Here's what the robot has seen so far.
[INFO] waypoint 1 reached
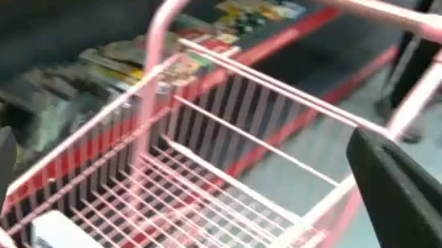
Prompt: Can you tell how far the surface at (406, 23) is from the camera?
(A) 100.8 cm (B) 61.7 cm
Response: B

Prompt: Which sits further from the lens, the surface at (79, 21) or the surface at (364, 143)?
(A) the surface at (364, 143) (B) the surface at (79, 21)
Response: B

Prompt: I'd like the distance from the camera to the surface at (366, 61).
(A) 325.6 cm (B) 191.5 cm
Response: B

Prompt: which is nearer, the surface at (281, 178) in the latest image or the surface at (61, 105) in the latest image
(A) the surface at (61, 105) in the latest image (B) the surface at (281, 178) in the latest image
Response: A

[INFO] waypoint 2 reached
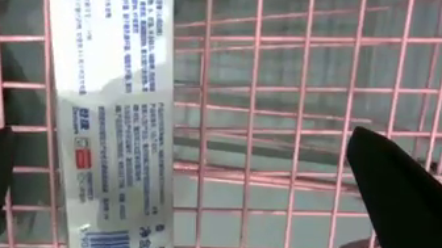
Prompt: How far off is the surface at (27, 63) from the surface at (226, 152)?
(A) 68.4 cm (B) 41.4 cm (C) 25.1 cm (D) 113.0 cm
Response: B

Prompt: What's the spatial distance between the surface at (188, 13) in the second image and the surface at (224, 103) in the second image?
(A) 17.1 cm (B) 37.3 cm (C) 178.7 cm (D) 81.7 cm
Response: A

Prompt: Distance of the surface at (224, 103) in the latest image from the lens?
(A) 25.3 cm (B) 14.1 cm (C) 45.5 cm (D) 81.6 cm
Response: D

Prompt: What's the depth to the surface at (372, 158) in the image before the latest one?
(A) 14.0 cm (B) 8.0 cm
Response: A

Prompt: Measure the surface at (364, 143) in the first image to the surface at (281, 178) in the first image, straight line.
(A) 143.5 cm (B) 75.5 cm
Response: A

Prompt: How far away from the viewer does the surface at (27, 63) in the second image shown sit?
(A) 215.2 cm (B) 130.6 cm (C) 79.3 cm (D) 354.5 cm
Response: C

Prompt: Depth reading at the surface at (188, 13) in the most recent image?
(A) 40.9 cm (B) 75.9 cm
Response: B

